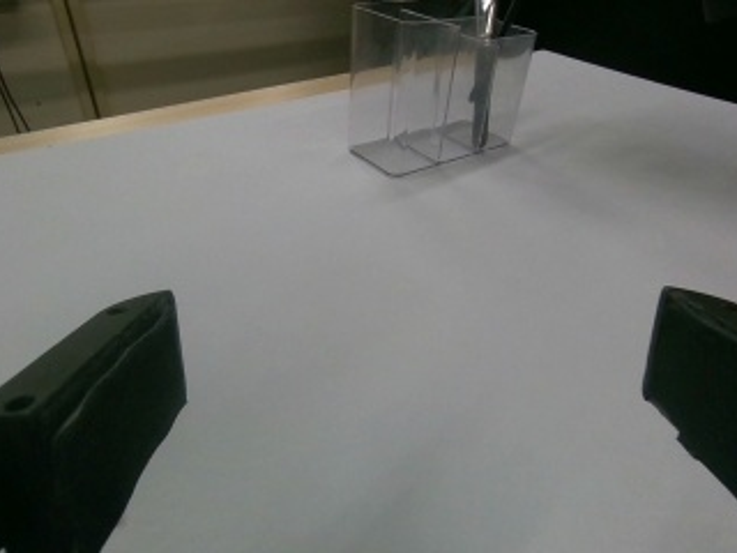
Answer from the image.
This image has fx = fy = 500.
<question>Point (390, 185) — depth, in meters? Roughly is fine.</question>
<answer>The range from the camera to point (390, 185) is 0.34 meters.</answer>
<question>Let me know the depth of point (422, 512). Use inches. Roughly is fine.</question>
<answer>Point (422, 512) is at a depth of 6 inches.</answer>
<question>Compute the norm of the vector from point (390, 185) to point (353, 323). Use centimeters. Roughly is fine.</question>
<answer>A string stretched from point (390, 185) to point (353, 323) would measure 14 centimeters.</answer>
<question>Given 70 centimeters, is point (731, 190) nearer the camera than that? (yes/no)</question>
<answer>yes</answer>
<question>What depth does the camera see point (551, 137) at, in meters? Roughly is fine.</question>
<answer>Point (551, 137) sits 0.43 meters from the camera.</answer>
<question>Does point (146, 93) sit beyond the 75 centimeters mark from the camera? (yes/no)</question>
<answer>yes</answer>
